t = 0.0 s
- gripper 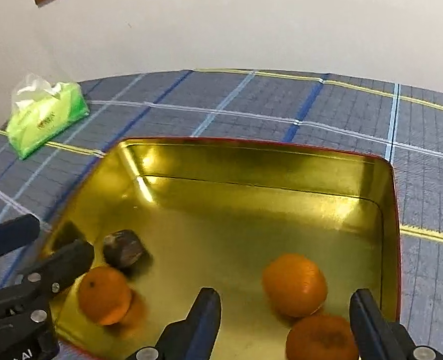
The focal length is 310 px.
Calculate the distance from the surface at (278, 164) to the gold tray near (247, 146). Close to 2.9 cm.
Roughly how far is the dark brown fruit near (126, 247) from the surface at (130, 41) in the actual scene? Somewhere around 58.7 cm.
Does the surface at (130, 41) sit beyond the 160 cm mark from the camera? No.
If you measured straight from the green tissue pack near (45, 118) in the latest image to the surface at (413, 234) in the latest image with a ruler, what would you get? They're about 48.7 cm apart.
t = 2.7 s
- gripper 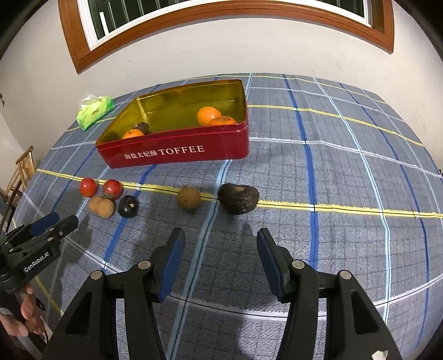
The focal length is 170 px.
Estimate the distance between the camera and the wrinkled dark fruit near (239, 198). Estimated at 14.8 cm.
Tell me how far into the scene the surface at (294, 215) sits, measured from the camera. It's about 15.8 cm away.
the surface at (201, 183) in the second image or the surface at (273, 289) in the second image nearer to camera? The surface at (273, 289) in the second image is in front.
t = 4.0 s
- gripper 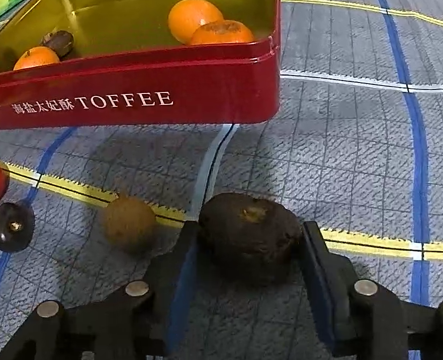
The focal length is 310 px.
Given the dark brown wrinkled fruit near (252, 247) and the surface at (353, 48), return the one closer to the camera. The dark brown wrinkled fruit near (252, 247).
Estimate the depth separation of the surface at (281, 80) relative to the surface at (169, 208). The surface at (281, 80) is farther by 3.6 cm.
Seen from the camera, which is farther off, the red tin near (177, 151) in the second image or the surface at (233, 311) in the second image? That would be the red tin near (177, 151) in the second image.
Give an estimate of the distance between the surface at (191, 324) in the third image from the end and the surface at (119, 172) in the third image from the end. Around 21.5 cm, point to point.
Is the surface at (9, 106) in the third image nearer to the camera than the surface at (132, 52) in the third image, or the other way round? The surface at (132, 52) in the third image is closest.
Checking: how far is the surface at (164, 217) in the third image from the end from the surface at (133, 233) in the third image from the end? I get 3.6 cm.
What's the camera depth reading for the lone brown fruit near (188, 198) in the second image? It's about 16.5 cm away.
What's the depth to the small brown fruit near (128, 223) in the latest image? It's roughly 12.2 cm from the lens.
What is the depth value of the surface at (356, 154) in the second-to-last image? I'd say 19.7 cm.
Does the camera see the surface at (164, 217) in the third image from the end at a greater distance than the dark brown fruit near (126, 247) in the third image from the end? Yes.
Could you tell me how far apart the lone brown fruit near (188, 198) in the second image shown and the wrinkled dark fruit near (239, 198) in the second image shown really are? It's about 5.0 cm.
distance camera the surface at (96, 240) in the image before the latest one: Depth: 16.6 cm.
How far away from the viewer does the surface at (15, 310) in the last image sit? It's about 12.3 cm away.
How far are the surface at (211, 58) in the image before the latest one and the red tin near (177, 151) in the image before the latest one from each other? Around 54.2 cm.
